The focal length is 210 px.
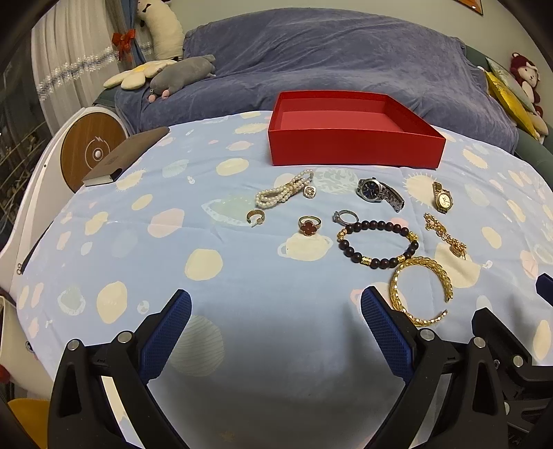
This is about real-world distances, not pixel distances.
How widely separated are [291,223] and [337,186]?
0.074 m

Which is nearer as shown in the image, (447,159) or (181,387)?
(181,387)

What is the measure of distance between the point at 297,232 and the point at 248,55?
135.7 centimetres

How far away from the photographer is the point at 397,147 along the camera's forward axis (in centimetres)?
22.2

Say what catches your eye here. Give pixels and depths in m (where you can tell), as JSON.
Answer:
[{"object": "gold watch", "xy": [443, 198], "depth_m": 0.185}, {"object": "silver watch", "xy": [378, 192], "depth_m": 0.200}, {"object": "silver ring", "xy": [344, 217]}, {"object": "blue-grey cover", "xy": [328, 58], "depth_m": 0.851}, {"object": "brown notebook", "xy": [121, 158], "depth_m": 0.343}, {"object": "light blue cloth", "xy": [207, 262], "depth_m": 0.175}]

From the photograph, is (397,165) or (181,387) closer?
(181,387)

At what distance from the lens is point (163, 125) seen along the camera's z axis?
87.6 cm

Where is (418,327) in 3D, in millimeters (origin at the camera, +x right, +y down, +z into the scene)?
(100, 67, 117)

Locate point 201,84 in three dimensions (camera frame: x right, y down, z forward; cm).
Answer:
(-39.1, -75.9, 86.1)

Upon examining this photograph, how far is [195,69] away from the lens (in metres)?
0.891

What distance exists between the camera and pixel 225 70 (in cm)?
104.2

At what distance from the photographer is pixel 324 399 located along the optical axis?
0.320 ft

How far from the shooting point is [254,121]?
39.6 cm

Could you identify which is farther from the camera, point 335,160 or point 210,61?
point 210,61

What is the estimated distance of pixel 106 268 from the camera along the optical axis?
17.9 centimetres

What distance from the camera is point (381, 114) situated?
0.383 metres

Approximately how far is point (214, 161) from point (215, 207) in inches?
4.13

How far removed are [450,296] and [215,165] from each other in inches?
12.27
